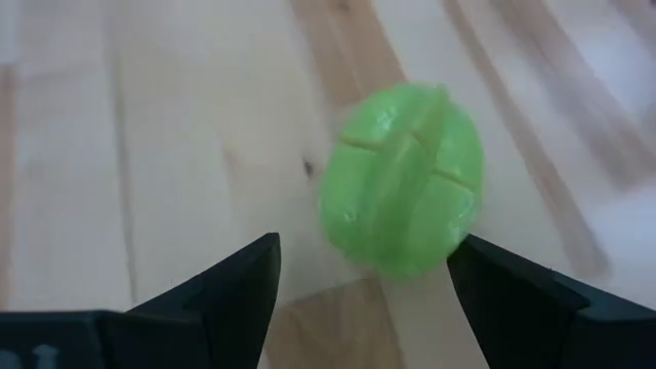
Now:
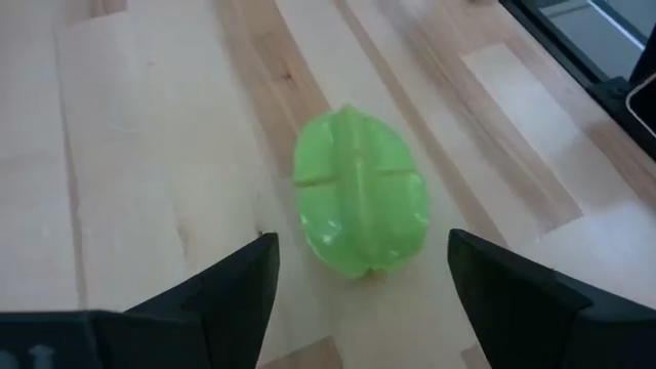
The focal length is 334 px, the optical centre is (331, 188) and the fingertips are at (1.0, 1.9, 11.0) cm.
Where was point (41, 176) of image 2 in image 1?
[85, 92]
